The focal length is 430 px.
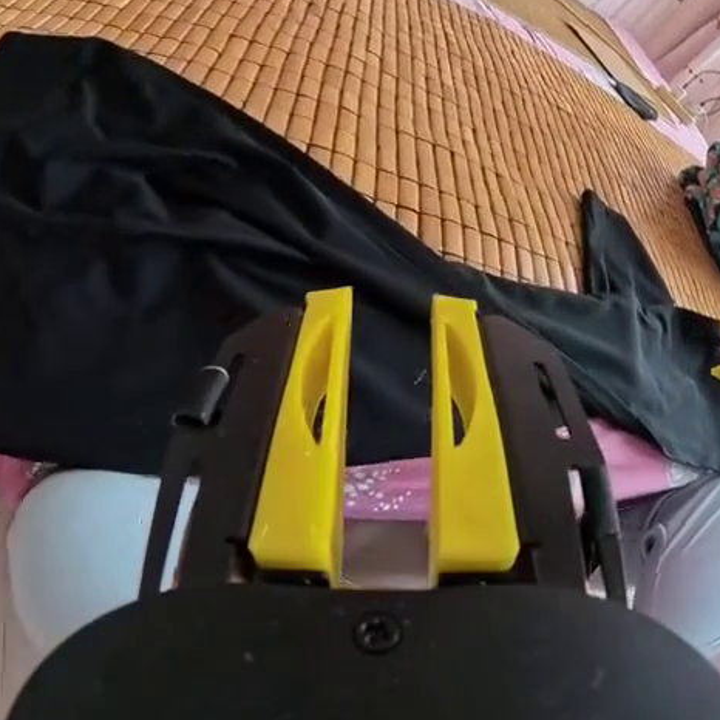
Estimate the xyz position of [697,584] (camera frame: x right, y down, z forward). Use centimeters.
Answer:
(41.1, 30.4, 41.4)

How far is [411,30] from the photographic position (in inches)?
26.88

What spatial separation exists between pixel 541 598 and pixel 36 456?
354 millimetres

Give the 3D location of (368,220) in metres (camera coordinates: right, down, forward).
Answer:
(0.007, -0.141, 0.429)

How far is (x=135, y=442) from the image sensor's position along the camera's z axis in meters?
0.300

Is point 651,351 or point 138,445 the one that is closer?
point 138,445

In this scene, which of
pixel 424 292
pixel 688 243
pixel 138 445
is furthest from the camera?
pixel 688 243

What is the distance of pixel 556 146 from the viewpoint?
702 mm

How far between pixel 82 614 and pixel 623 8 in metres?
2.986

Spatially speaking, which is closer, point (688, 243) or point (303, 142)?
point (303, 142)

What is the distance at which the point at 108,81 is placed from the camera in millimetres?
372

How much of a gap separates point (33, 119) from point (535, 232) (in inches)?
24.94

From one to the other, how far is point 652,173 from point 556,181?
47.4cm

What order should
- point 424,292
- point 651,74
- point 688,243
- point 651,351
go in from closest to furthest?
point 424,292 → point 651,351 → point 688,243 → point 651,74

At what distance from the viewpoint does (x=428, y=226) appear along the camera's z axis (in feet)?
1.586

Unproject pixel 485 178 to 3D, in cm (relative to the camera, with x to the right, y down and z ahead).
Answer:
(17.9, -25.7, 57.1)

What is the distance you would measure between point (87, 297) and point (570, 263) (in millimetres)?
587

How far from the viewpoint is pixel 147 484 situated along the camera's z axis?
0.296 metres

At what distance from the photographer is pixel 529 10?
1090 mm

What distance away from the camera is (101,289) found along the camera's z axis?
31.9 cm

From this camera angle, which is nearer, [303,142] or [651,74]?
[303,142]

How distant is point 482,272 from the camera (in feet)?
1.587

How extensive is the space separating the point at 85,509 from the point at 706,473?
82.0 cm
